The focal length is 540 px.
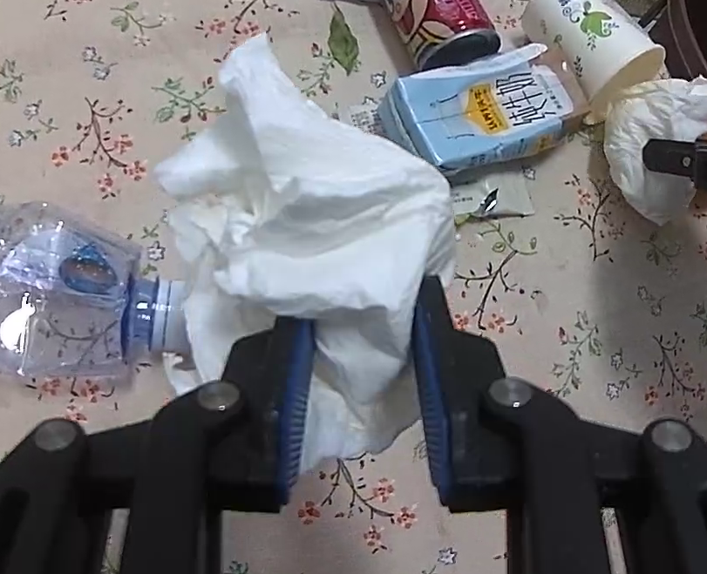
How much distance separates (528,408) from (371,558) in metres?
0.194

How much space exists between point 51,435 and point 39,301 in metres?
0.167

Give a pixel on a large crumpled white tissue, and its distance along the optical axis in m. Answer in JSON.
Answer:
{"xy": [316, 196], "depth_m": 0.110}

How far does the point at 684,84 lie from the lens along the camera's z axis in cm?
25.4

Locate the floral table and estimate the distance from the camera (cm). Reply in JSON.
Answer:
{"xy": [54, 22], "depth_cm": 25.2}

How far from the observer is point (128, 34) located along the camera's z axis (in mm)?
264

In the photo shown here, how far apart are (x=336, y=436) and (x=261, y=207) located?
0.057 m

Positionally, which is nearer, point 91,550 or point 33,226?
point 91,550

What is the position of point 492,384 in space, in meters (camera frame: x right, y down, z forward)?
(0.022, 0.016, 0.083)

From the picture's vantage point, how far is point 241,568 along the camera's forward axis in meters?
0.222

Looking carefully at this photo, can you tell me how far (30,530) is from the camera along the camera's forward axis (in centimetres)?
5.3

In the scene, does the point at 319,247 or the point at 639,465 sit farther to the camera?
the point at 319,247

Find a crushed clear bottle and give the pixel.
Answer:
(2, 283)

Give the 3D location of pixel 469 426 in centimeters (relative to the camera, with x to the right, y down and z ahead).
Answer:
(1.7, 2.2, 7.9)

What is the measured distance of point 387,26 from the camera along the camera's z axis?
303 millimetres

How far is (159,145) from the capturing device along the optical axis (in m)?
0.258

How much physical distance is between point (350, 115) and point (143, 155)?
11.5 centimetres

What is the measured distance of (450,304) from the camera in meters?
0.270

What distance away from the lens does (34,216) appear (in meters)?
0.208

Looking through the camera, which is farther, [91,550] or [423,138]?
[423,138]
